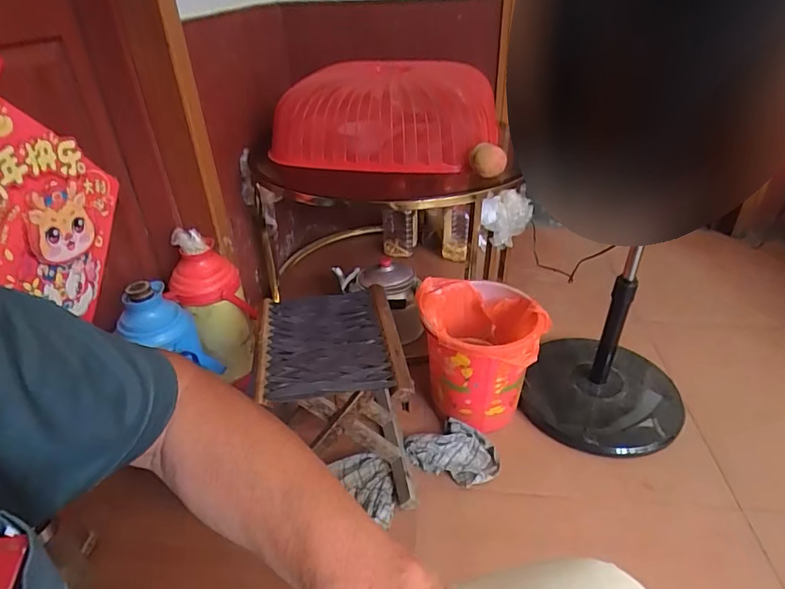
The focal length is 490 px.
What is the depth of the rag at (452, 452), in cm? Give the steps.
Edges: (405, 437), (497, 475)
Physical size ≈ 21.0 cm
Size in the image = √((497 − 405)² + (475 − 437)²) = 100 px
Depth = focal length × physical size / size in the image = 490 × 21.0 / 100 = 102.9 cm
